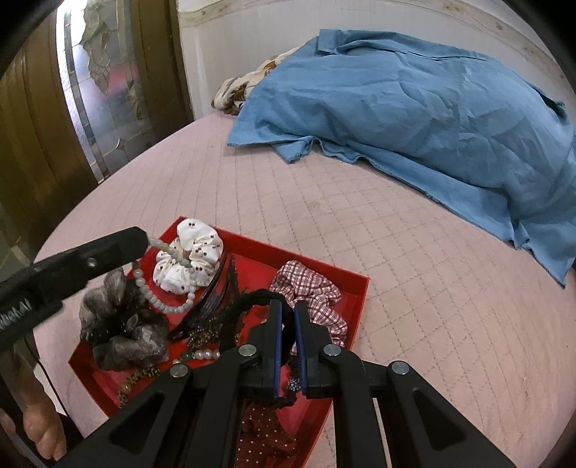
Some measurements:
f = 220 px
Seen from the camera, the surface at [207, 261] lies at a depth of 8.6 in.
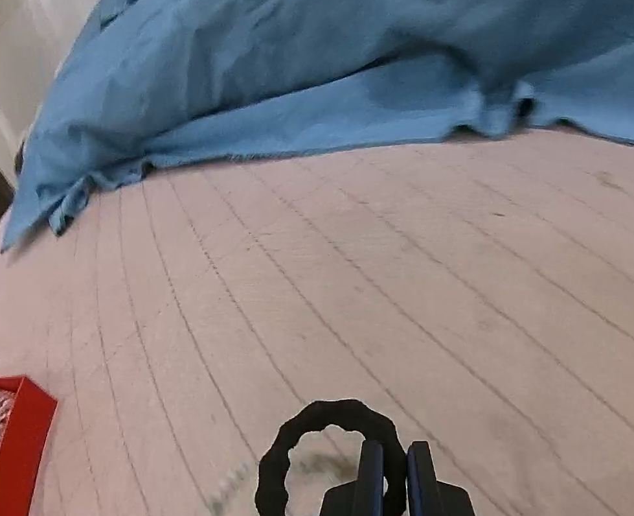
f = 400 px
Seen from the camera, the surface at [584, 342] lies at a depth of 5.8 in.
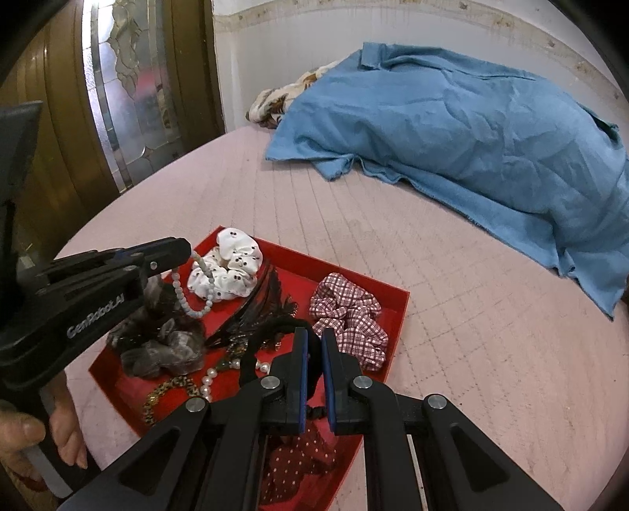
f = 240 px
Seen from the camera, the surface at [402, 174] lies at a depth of 17.5 in.
